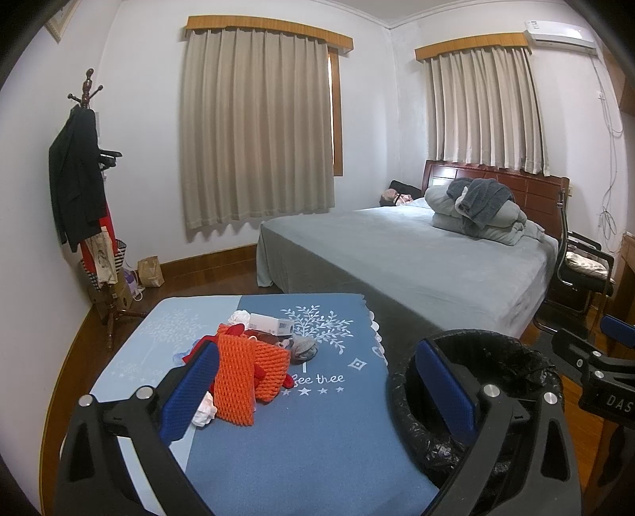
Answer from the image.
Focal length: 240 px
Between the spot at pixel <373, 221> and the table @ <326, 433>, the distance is 1.61 m.
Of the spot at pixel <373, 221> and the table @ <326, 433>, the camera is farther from the spot at pixel <373, 221>.
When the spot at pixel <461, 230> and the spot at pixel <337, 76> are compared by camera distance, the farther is the spot at pixel <337, 76>.
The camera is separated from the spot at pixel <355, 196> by 2.81 m.
